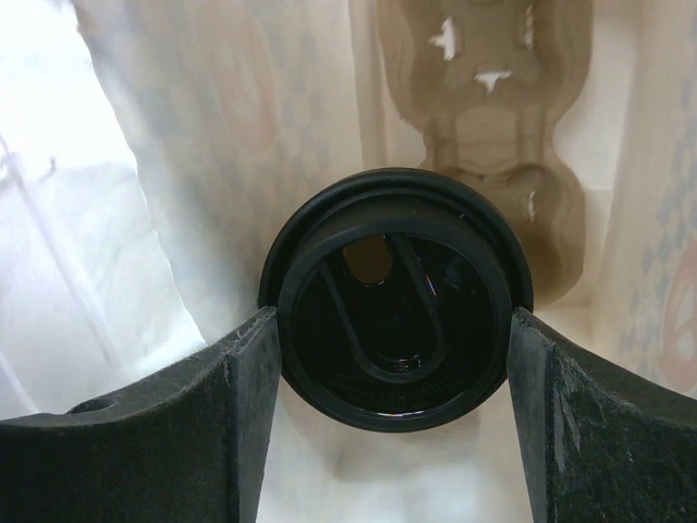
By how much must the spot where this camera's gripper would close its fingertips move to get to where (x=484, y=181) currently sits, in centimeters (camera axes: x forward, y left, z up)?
(7.4, -5.1, 5.6)

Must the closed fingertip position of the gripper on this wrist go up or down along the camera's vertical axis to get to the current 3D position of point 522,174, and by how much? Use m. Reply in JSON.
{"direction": "up", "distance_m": 0.059}

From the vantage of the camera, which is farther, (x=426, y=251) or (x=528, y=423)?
(x=426, y=251)

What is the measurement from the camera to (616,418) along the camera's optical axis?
0.068 m

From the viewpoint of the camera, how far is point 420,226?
0.427 ft

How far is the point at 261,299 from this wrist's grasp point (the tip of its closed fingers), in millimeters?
42

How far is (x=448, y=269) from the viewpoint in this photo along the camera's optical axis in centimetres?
13.7

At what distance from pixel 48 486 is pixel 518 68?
0.210 m

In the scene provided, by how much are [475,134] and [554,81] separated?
4.1 centimetres

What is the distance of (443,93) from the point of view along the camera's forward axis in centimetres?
21.1

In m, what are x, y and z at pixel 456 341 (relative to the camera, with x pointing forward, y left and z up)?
(0.143, -0.034, -0.025)

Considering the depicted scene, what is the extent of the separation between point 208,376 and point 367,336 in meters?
0.063

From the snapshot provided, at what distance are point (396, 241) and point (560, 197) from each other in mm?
128

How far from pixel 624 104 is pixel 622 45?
0.025 meters

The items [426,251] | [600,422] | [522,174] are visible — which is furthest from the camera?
[522,174]

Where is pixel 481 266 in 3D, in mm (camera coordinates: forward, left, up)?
(132, -38, -1)

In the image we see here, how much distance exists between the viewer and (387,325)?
14.6 centimetres

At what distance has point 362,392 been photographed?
153mm

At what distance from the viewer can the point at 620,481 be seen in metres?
0.067

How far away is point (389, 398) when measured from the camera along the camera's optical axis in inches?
5.99

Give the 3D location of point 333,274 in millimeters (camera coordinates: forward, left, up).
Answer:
(139, 4, -4)

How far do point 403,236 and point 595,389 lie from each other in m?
0.068

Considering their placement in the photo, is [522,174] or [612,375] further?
[522,174]

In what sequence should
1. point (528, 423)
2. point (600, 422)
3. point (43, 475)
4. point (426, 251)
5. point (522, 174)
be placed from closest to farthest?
1. point (43, 475)
2. point (600, 422)
3. point (528, 423)
4. point (426, 251)
5. point (522, 174)

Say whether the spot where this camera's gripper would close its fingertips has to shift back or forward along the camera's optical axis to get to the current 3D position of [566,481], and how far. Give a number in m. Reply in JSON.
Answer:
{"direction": "back", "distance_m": 0.060}

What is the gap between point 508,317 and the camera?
0.136 meters

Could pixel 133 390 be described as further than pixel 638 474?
Yes
